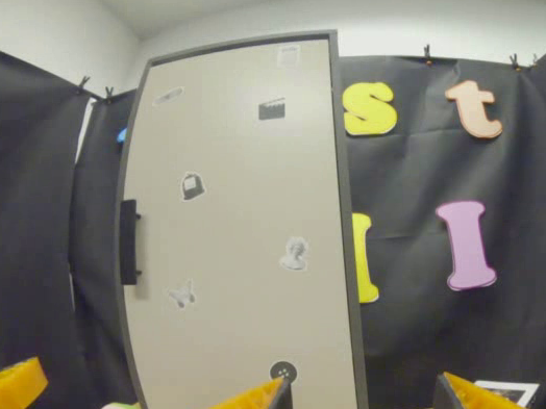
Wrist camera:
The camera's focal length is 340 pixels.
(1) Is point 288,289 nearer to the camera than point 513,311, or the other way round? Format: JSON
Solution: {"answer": "point 288,289"}
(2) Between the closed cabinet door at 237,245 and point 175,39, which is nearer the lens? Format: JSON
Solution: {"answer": "closed cabinet door at 237,245"}
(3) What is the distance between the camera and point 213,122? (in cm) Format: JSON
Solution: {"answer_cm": 49.3}
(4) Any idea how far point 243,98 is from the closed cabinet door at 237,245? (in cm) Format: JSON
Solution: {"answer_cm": 25.0}
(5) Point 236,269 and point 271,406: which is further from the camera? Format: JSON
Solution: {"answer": "point 236,269"}
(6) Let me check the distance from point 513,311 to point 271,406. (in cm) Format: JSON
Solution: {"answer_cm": 97.5}
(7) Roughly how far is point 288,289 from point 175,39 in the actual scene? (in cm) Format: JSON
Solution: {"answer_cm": 194.7}
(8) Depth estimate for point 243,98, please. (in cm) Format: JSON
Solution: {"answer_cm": 49.3}
